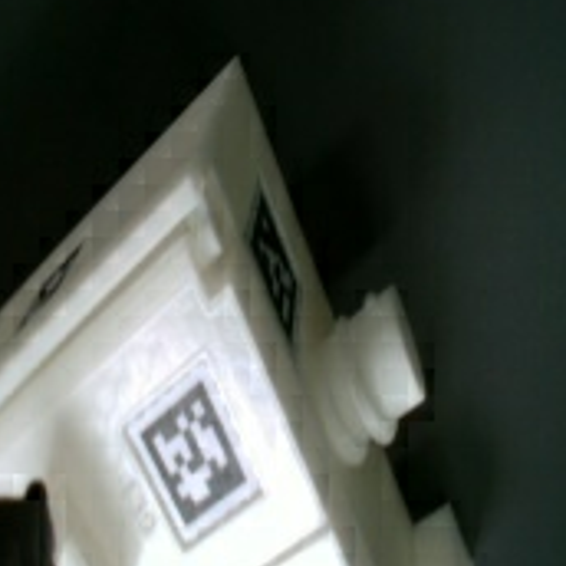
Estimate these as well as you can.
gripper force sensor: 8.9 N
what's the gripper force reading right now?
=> 8.9 N
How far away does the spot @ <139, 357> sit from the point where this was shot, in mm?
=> 126 millimetres
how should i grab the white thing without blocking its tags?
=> hold it by the bare edges
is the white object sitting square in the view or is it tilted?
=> it's tilted at an angle in the view.
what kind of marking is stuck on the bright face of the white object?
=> a black and white square fiducial tag
